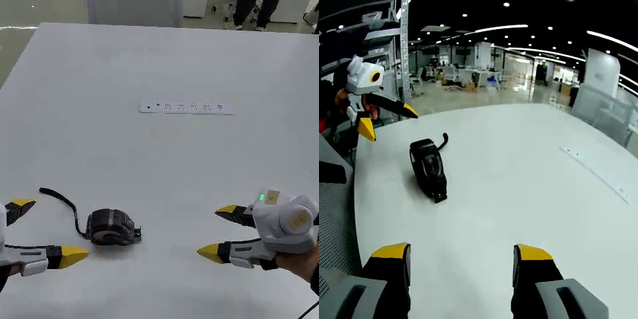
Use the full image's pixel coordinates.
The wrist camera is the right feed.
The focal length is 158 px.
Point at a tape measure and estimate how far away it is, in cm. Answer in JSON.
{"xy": [428, 168], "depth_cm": 27.0}
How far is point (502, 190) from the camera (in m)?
0.29
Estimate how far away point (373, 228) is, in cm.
21.9
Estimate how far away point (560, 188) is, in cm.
28.8
